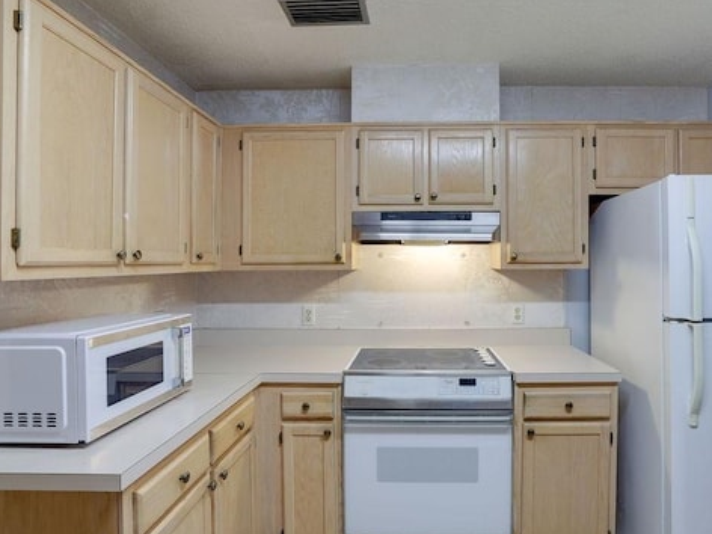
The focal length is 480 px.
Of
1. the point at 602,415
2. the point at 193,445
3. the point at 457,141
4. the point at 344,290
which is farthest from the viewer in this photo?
the point at 344,290

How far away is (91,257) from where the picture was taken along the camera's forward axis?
1.55 meters

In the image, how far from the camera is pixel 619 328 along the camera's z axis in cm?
216

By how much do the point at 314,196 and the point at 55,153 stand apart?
1.26 meters

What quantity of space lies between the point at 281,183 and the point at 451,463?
158 centimetres

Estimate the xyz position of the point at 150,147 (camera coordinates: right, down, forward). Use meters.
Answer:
(-0.76, -0.45, 1.88)

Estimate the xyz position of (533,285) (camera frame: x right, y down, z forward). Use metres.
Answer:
(1.02, 0.11, 2.66)

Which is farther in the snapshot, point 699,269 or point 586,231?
point 586,231

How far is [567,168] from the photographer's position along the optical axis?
233 cm

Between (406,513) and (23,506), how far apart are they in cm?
140

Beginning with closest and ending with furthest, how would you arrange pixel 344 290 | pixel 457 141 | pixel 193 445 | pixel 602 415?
pixel 193 445 → pixel 602 415 → pixel 457 141 → pixel 344 290

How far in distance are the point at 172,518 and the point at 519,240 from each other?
184cm

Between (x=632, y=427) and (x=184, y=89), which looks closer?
(x=632, y=427)

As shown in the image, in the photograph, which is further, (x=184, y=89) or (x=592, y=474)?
(x=184, y=89)

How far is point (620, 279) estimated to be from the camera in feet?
7.01

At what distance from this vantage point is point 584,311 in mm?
2623

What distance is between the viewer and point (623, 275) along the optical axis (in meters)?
2.10

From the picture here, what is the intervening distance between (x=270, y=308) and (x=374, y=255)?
0.68 metres

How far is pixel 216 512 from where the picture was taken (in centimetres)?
171

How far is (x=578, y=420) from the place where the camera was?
6.64 ft

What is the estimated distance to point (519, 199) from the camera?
2.35 metres

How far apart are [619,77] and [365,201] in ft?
5.11

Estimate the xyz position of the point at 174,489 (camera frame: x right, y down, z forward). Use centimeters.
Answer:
(-51, 63, 141)
